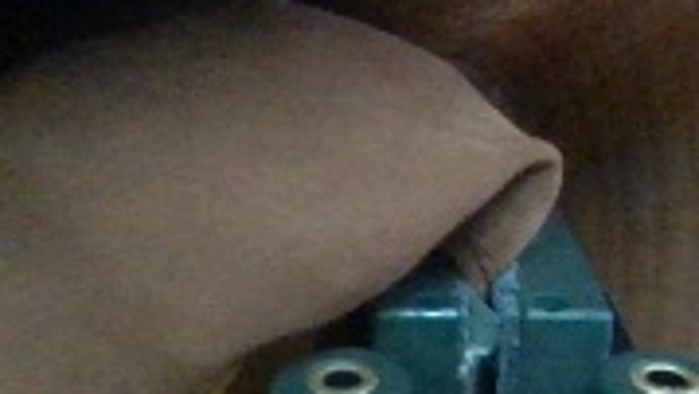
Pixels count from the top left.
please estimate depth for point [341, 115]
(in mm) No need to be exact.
About 94 mm
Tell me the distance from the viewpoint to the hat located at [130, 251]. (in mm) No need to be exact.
About 86 mm
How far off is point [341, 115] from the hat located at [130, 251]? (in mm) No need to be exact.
About 27 mm
